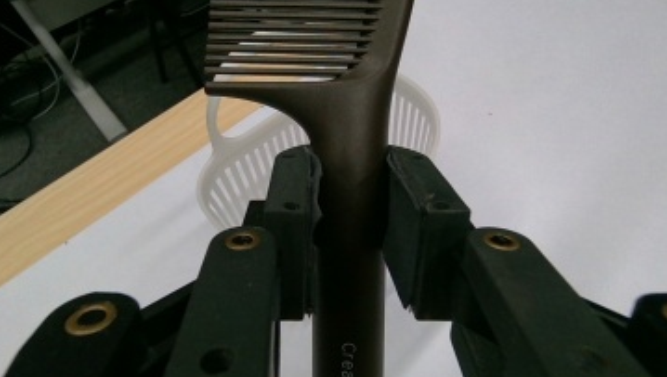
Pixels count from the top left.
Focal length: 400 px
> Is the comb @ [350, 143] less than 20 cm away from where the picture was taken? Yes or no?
yes
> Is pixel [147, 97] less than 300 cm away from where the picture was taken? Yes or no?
yes
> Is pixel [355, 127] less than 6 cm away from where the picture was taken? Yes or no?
no
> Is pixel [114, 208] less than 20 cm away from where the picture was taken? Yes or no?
no
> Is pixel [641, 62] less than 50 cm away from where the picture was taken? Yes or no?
yes
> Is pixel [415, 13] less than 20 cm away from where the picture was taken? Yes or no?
no
